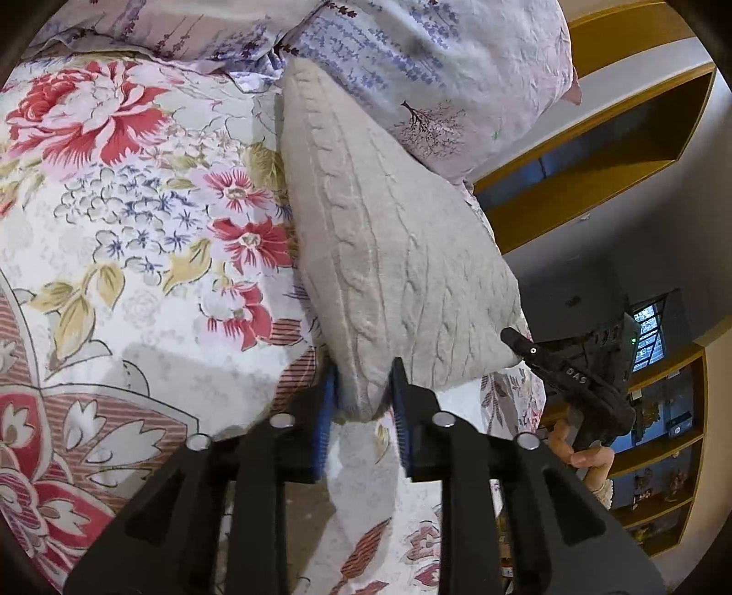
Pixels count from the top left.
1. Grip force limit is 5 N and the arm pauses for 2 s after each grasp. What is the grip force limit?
5 N
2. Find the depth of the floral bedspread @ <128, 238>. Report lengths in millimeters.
77
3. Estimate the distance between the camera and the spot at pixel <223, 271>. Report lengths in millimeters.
110
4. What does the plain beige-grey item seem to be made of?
Cable-knit fabric
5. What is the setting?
It looks like a bedroom, with a bed covered in floral fabric.
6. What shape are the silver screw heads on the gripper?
Round
